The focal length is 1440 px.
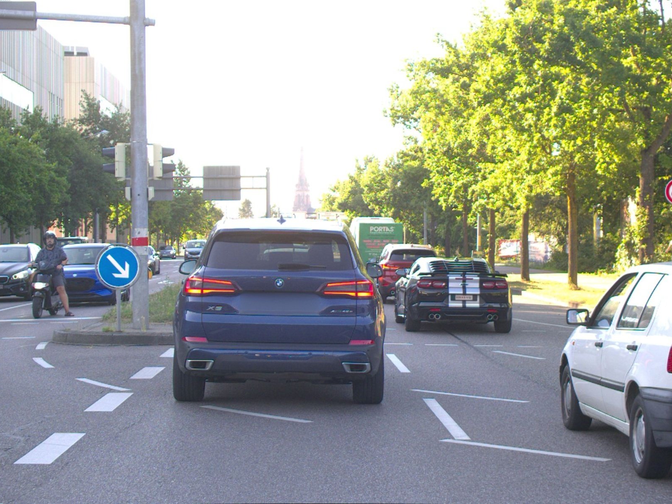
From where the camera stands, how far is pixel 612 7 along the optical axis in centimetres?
3456

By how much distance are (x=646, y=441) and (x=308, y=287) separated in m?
3.63

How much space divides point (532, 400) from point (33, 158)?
64907mm

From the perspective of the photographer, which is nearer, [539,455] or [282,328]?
[539,455]

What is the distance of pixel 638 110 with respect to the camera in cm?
3660

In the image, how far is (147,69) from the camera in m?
24.3

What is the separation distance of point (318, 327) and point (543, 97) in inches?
973

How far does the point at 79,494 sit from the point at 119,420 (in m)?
3.49

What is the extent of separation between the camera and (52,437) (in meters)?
11.1

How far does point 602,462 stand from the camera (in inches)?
403

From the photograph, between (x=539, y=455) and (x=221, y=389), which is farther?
(x=221, y=389)

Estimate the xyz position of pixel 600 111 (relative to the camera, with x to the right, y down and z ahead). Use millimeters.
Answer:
(6739, -3544, 36785)

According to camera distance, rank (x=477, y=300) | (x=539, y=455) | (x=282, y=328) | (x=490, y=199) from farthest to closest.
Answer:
1. (x=490, y=199)
2. (x=477, y=300)
3. (x=282, y=328)
4. (x=539, y=455)

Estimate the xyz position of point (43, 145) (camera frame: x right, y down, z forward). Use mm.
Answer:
(-15701, -5691, 76978)

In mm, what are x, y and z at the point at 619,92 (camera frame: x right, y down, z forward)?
(7203, -4031, 36727)

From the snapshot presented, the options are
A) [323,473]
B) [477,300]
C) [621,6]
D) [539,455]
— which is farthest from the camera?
[621,6]

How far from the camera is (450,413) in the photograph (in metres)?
13.1

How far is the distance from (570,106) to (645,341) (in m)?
26.7

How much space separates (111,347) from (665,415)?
12438 millimetres

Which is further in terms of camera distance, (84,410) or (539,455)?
(84,410)

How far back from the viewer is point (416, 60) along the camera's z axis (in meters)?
46.7

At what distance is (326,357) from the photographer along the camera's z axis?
12224 millimetres

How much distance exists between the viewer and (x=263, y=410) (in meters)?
13.2
